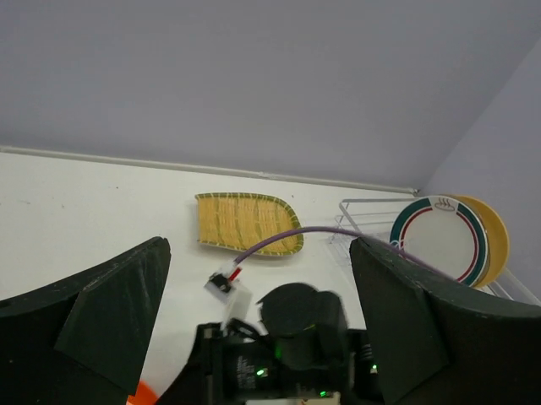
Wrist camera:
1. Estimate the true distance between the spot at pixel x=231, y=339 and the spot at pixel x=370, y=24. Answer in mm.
641
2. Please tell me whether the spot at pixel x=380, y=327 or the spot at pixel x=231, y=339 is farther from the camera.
spot at pixel x=231, y=339
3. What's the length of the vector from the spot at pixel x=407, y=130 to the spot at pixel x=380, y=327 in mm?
867
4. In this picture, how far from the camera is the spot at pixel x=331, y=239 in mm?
732
